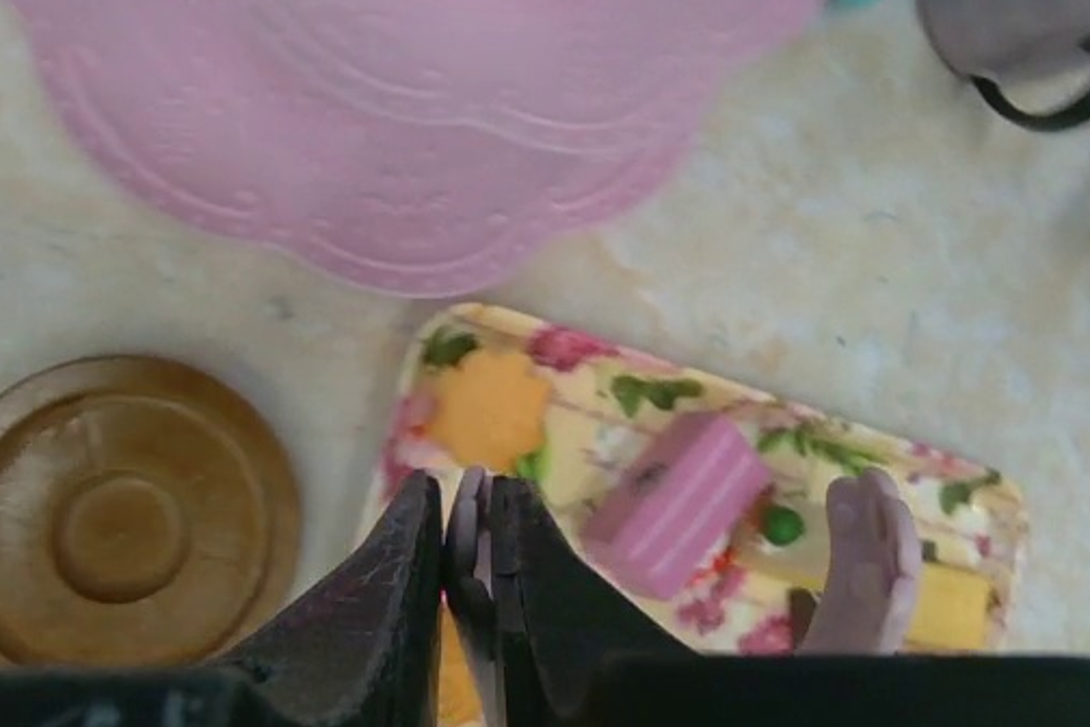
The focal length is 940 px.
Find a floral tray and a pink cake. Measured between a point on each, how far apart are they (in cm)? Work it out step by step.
Floral tray: pixel (967, 496), depth ≈ 41.7 cm
Pink cake: pixel (675, 496), depth ≈ 33.1 cm
Difference in the image plane ≈ 14.8 cm
Depth difference = 41.7 − 33.1 = 8.6 cm
Straight-line distance = √(difference in the image plane² + depth difference²) = √(14.8² + 8.6²) = 17.1 cm
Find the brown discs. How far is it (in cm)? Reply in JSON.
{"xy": [113, 524], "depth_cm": 28.4}
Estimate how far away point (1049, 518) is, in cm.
44.2
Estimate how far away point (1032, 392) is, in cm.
43.6
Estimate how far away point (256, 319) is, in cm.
30.7
